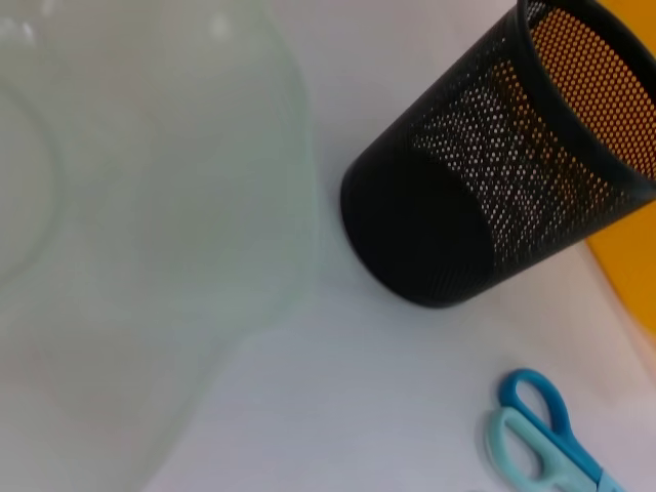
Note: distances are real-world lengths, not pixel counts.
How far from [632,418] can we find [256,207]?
0.673 feet

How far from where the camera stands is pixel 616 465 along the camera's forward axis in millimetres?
276

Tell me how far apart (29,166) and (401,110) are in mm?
177

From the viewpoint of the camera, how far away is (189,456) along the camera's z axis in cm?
18.3

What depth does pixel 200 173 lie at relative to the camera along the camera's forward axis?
0.224 metres

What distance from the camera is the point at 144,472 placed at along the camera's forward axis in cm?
17.4

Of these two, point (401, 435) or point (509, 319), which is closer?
point (401, 435)

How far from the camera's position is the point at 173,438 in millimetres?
183

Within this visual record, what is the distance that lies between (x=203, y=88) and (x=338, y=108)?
69mm

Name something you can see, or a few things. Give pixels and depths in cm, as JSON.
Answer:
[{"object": "pen holder", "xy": [492, 185], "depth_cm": 20.6}, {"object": "scissors handles", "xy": [533, 432], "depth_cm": 24.9}]

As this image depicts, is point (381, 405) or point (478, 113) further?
point (381, 405)

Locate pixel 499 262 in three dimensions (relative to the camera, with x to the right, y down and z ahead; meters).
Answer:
(0.066, 0.005, 0.230)

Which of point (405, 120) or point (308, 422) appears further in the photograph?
point (405, 120)

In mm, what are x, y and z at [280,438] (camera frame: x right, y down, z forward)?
(-13, 60, 200)

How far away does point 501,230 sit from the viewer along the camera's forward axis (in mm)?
216

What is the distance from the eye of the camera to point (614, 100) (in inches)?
9.32

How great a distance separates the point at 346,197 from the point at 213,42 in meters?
0.082

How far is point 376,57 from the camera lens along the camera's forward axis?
0.316m
